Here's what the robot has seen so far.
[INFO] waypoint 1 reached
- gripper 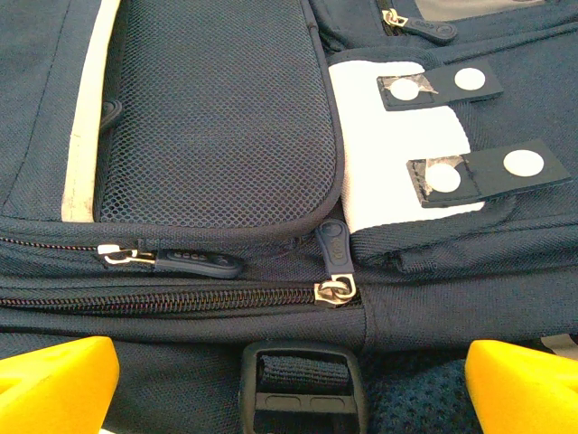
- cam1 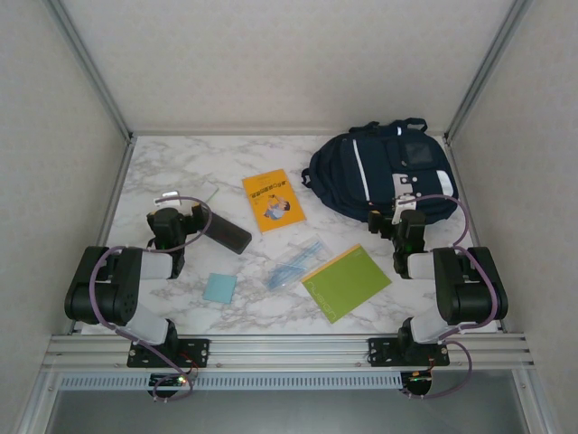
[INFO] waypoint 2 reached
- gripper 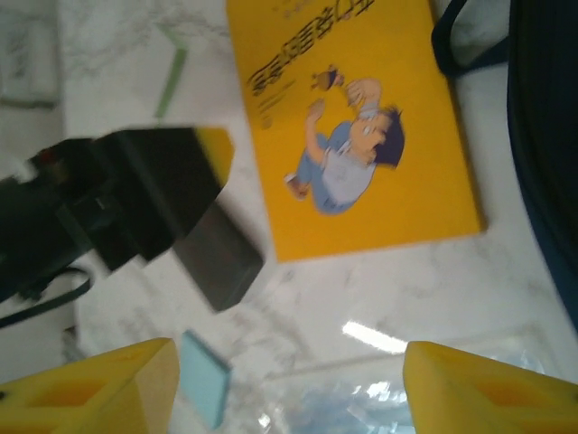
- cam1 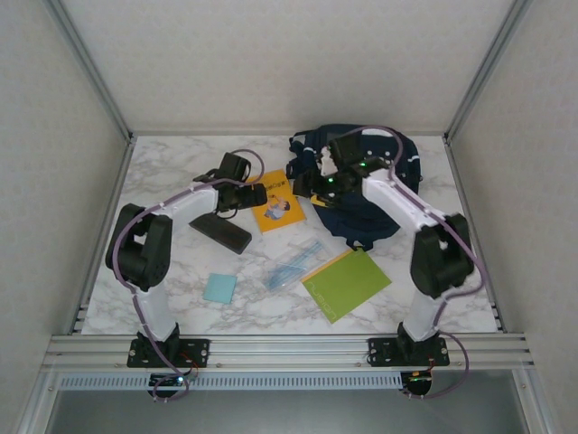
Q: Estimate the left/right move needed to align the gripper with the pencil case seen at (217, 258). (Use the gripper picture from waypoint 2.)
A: Probably 2.6 inches to the left.
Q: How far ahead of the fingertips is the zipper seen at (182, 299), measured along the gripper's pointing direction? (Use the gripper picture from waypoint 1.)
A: Something like 1.4 inches.
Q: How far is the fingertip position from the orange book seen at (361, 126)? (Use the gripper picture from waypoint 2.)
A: The orange book seen at (361, 126) is 6.1 inches away.
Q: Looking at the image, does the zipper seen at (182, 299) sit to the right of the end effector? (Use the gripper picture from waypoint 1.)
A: no
